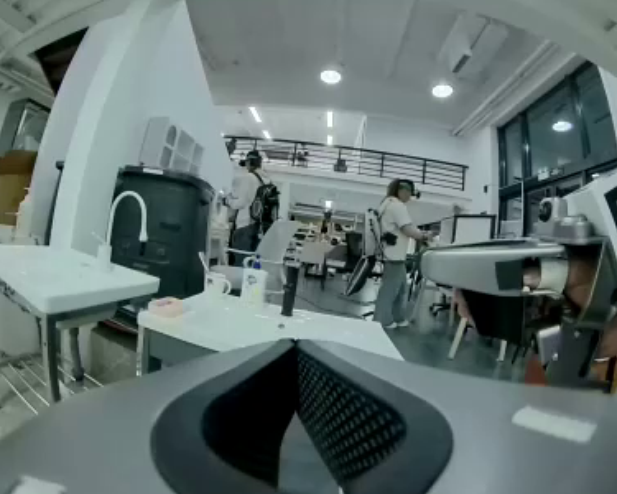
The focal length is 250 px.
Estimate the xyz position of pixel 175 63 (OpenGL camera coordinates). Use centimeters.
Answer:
(-158.4, 219.4, -227.2)

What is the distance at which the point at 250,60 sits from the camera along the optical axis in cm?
524.9

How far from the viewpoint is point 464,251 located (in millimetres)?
165

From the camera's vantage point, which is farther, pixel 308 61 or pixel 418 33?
pixel 308 61

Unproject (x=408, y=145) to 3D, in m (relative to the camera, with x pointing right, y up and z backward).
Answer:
(2.786, 2.732, -6.259)

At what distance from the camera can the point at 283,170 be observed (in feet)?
20.15

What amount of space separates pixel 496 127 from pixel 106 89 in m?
7.65

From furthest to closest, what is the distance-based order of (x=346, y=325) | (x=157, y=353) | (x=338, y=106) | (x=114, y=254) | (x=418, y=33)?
(x=338, y=106), (x=418, y=33), (x=114, y=254), (x=346, y=325), (x=157, y=353)

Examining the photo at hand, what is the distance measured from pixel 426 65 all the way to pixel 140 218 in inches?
256.97

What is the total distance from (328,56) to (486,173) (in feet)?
15.94

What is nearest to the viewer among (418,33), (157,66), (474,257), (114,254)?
(474,257)

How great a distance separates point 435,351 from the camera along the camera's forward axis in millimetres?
1925

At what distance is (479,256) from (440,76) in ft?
22.99

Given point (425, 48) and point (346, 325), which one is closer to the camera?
point (346, 325)

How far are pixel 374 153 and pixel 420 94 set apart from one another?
2060 mm

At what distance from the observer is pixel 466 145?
6177 mm

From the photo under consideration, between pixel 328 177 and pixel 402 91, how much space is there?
309.5 cm

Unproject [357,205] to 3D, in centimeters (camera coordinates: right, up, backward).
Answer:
(129.8, 108.8, -637.6)

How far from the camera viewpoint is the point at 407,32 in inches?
154.75

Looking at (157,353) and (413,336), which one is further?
(413,336)

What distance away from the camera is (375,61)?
491.1 cm

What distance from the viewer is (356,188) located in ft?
20.36

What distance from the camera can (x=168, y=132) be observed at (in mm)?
2314
